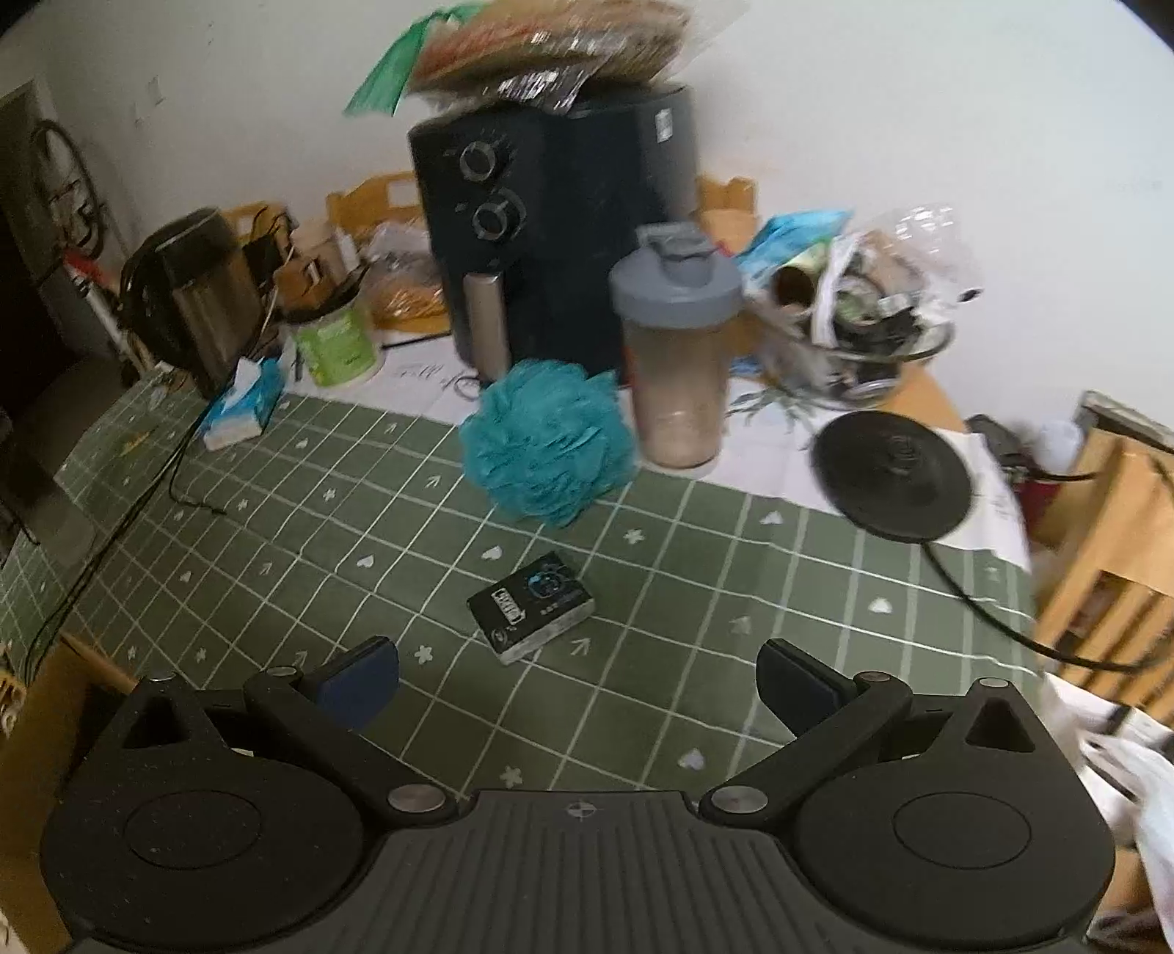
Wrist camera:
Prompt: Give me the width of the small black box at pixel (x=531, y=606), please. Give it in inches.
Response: About 2.9 in.

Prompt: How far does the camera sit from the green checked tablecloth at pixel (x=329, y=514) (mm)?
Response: I'd estimate 471 mm.

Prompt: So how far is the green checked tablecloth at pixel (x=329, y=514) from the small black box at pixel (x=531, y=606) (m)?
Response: About 0.238 m.

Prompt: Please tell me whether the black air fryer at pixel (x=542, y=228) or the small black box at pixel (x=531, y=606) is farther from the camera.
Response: Looks like the black air fryer.

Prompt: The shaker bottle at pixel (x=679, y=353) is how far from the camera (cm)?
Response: 35.4 cm.

